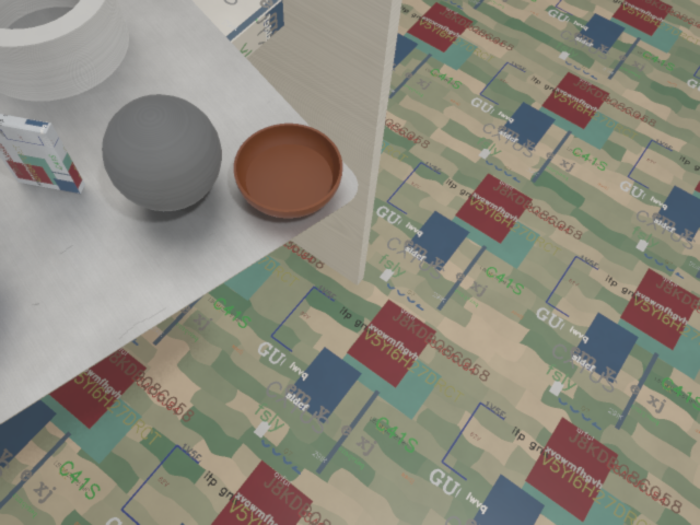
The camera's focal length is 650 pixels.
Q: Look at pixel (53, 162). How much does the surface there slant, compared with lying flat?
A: 90 deg
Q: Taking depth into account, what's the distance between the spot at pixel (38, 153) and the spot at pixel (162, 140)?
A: 3in
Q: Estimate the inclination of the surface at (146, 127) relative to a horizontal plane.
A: 12 deg
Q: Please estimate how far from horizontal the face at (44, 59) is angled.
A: 90 deg
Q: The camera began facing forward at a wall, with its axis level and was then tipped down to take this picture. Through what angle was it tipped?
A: 62 deg
